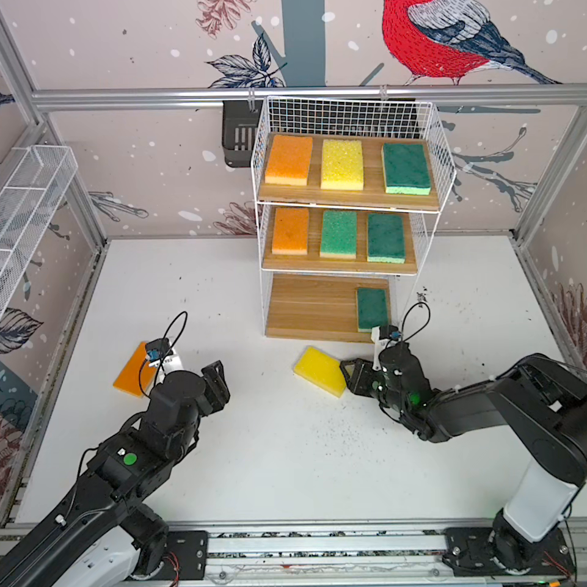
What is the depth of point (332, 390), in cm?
93.4
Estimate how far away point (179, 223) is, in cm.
124.2
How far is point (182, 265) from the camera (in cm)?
117.9
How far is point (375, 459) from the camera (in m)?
0.853
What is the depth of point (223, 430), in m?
0.894
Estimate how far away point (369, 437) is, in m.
0.882
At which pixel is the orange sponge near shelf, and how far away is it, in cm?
(289, 234), 87.3 cm
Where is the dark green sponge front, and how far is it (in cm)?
(385, 232), 86.1 cm
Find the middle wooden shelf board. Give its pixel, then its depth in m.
(313, 261), 0.858 m
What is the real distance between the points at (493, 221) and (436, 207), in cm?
62.7
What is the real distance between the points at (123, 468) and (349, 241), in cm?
53.5
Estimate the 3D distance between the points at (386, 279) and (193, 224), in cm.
55.0
